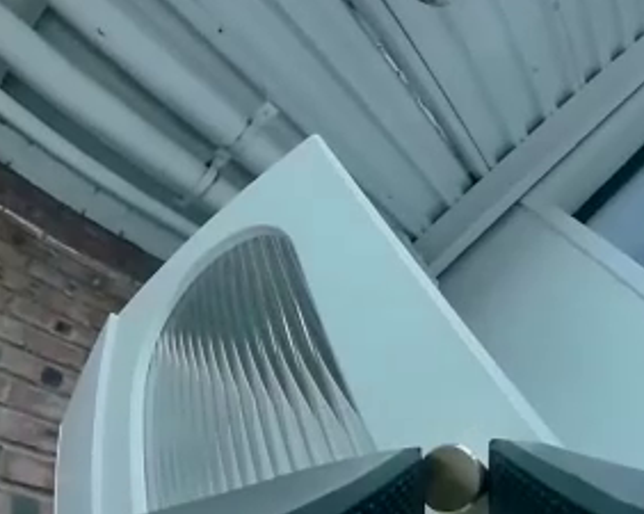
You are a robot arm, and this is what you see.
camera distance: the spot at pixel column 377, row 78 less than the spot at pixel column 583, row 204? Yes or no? yes
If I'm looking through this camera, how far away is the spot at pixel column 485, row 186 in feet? approx. 5.3 feet
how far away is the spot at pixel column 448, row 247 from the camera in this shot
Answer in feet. approx. 5.3 feet
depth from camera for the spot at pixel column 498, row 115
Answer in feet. approx. 4.8 feet
